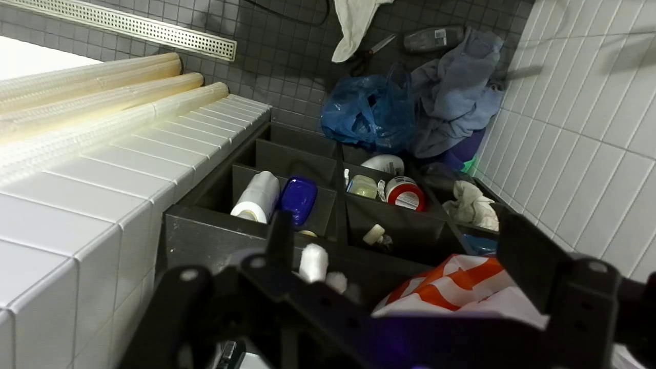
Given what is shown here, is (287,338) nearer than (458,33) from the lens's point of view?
Yes

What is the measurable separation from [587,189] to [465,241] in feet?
1.174

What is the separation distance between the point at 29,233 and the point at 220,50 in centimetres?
114.2

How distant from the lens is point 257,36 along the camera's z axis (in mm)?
1351

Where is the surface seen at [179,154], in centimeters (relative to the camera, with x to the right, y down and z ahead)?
(-26.7, -5.5, 67.3)

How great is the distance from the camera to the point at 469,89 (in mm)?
1348

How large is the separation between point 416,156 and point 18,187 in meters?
1.196

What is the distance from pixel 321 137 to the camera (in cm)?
134.3

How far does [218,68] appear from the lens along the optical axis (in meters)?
1.386

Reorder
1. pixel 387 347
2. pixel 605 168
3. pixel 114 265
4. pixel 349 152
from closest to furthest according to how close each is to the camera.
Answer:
pixel 387 347 < pixel 114 265 < pixel 605 168 < pixel 349 152

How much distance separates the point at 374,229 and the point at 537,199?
0.512 m

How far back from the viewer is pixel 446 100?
1.359 m

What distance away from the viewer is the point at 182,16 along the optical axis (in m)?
1.323

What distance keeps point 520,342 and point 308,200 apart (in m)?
0.749

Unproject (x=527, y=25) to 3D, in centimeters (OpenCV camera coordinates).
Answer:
(71.7, -57.3, 135.9)

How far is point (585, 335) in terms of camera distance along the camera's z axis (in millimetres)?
80

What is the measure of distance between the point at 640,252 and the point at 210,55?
135.0 centimetres

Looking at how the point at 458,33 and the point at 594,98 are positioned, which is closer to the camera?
the point at 594,98

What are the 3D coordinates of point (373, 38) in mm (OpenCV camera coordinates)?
(165, -532, 1372)

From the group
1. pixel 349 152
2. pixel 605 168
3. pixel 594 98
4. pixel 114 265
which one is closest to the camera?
pixel 114 265

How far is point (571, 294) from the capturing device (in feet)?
0.310

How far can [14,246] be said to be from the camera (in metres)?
0.336

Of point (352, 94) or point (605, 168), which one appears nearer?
point (605, 168)
